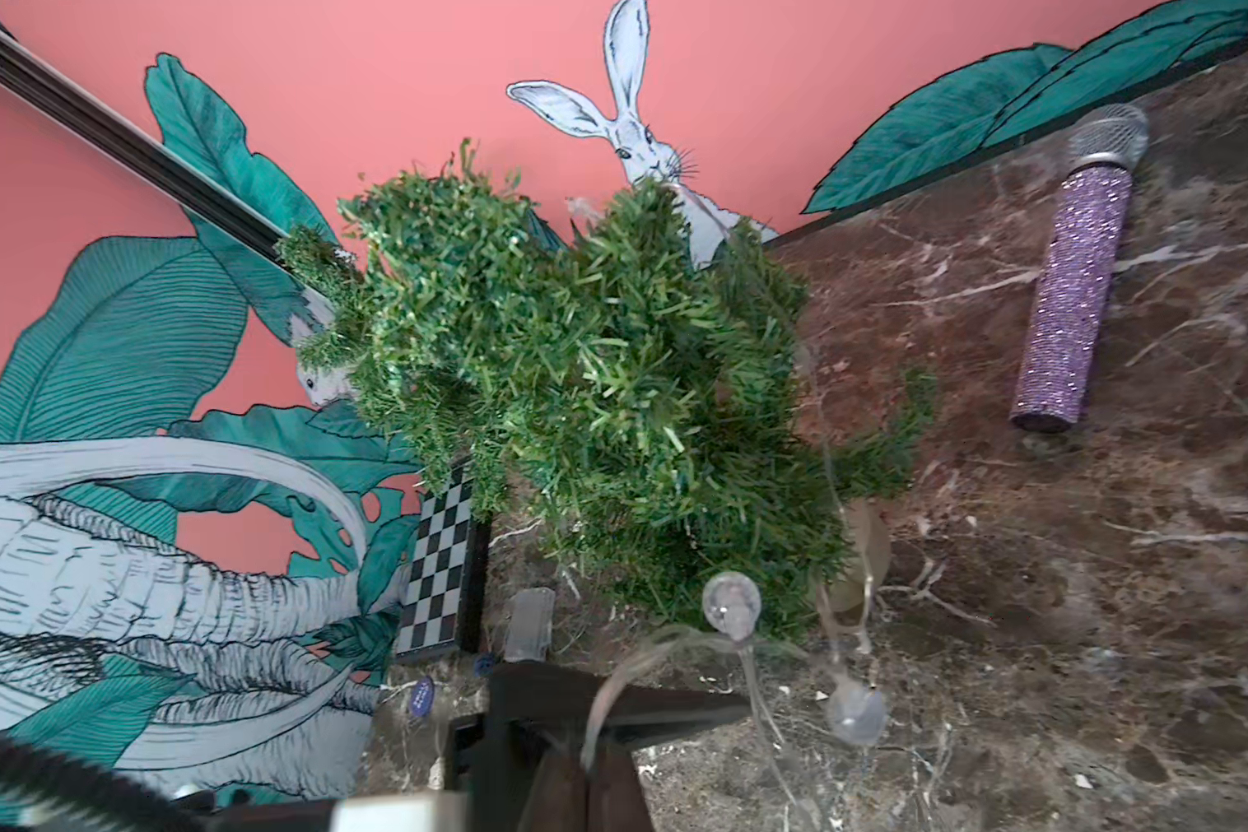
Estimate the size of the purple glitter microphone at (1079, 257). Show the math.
Physical size ≈ 23.6 cm
Edge pixels: (1037, 430), (1118, 103)
Size in pixels = √((1118 - 1037)² + (430 - 103)²) = 337 px
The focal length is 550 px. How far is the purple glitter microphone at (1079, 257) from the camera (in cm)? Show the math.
Distance from the camera = focal length · physical size / size in pixels = 550 · 23.6 / 337 = 38.5 cm
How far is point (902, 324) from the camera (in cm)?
49.6
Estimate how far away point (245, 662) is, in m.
0.744
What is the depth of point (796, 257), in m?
0.610
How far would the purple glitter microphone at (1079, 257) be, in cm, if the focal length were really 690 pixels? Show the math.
Distance from the camera = focal length · physical size / size in pixels = 690 · 23.6 / 337 = 48.3 cm
